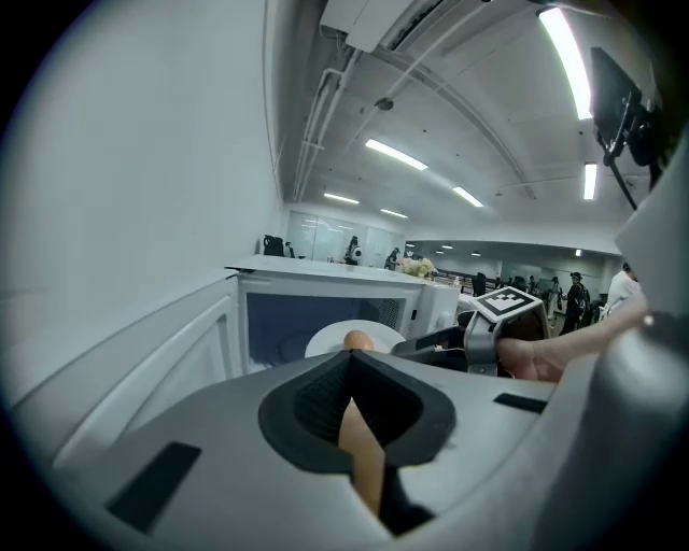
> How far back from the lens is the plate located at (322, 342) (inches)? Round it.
10
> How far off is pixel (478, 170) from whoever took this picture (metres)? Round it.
2.80
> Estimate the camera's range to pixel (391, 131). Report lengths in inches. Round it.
100
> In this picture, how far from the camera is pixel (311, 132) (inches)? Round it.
73
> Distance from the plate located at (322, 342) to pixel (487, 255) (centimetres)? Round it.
631
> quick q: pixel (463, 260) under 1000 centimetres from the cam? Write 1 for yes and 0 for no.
1
